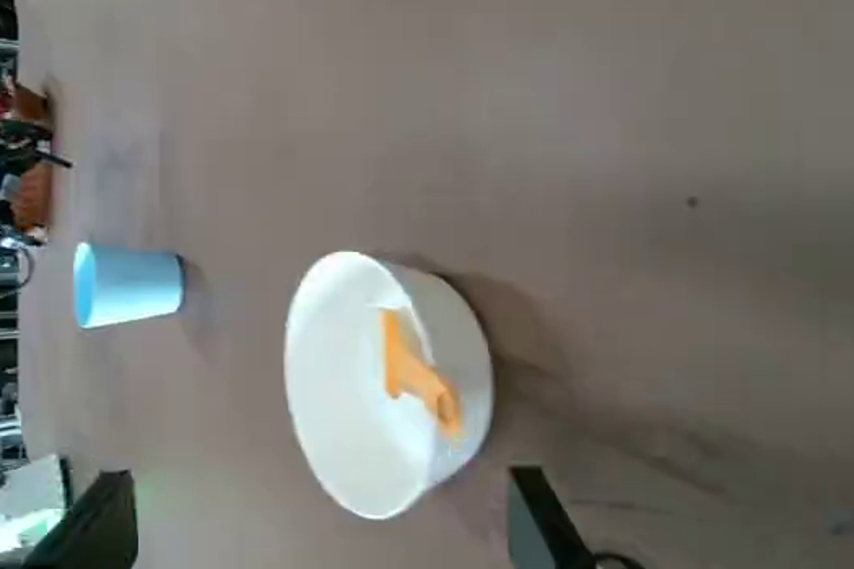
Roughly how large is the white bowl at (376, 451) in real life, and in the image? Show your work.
True size ≈ 10.6 cm
Opposite edges: (388, 264), (388, 516)
Apparent size = 516 - 264 = 252 px
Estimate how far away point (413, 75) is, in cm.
31.6
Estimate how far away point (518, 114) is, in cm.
26.2
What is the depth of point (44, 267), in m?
1.237
